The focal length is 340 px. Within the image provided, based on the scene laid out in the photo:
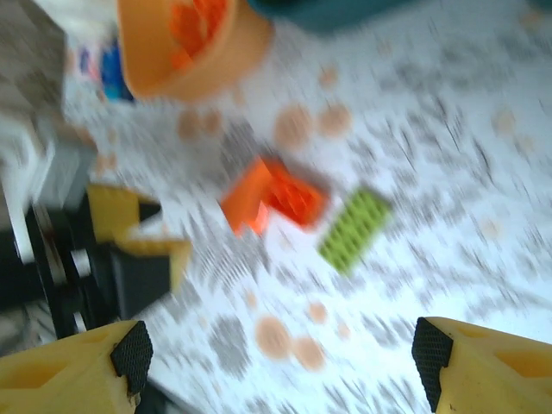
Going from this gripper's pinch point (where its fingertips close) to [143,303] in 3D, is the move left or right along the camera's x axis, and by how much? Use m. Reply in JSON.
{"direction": "left", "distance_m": 0.090}

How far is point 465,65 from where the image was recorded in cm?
22.1

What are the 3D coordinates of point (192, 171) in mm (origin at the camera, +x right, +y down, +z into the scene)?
(-98, -40, 384)

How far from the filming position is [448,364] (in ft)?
0.253

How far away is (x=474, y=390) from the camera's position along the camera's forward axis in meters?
0.068

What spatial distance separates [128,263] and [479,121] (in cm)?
23.8

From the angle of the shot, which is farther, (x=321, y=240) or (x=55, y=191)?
(x=321, y=240)

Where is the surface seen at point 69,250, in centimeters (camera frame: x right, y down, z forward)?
(-13.1, 2.8, 20.9)

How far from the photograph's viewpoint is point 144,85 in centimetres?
34.4

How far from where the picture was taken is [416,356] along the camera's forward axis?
0.307 feet

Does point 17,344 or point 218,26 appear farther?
point 17,344

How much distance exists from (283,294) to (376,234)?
0.348ft

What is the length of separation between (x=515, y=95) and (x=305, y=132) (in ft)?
0.496

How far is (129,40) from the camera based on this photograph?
0.356m

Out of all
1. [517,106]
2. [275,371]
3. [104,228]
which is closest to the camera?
[517,106]

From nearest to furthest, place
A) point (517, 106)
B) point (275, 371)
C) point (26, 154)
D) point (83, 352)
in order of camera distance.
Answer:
point (83, 352) < point (26, 154) < point (517, 106) < point (275, 371)

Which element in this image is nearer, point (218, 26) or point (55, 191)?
point (55, 191)

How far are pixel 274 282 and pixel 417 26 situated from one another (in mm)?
236

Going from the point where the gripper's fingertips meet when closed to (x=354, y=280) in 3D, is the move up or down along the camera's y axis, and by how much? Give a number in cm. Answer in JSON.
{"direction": "down", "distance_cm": 2.3}

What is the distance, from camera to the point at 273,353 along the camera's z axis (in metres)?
0.313

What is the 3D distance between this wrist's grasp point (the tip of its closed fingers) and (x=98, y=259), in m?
0.149

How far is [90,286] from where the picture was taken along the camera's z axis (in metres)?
0.203

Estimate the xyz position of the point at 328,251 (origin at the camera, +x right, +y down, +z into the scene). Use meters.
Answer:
(0.039, 0.035, 0.266)

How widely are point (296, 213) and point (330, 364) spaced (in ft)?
0.422

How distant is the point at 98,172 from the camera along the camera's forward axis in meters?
0.517

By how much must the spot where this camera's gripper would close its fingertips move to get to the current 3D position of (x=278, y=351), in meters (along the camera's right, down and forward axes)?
(-0.002, 0.098, 0.217)

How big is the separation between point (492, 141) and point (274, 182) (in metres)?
0.157
